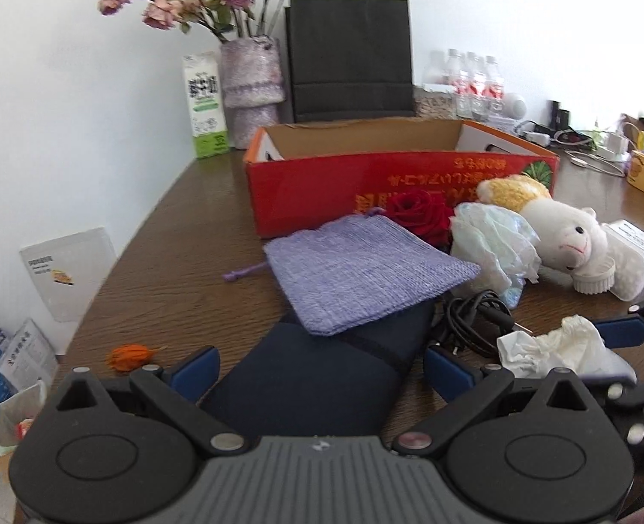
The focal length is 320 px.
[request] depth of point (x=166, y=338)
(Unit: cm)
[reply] 18.6
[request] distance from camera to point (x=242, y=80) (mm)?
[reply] 543
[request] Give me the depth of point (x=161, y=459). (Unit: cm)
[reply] 4.7
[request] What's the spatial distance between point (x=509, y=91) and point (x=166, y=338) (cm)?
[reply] 99.8
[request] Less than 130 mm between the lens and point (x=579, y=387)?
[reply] Yes.
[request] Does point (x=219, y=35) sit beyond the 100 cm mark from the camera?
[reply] No.
